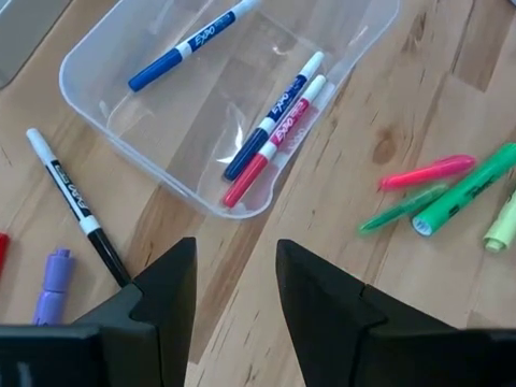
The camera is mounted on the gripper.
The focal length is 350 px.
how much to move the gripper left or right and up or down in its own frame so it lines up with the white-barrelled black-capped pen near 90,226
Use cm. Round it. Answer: It's 10 cm left and 5 cm down.
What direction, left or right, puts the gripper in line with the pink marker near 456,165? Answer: The pink marker near 456,165? right.
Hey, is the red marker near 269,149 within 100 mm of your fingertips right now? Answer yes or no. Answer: no
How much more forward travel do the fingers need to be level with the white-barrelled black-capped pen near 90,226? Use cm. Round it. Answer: Something like 13 cm.
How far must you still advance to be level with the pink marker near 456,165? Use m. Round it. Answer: Approx. 0.19 m.
